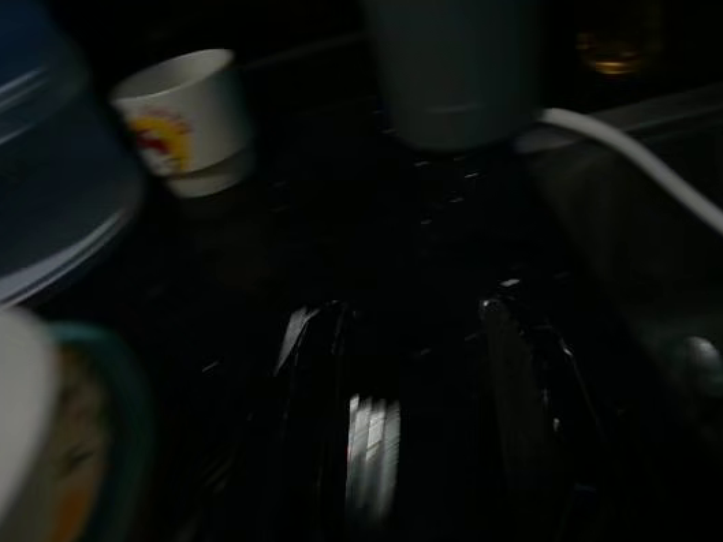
estimated width of the paper cup at (186, 123):
0.075 metres.
the paper cup at (186, 123) range from camera:
0.362 metres.
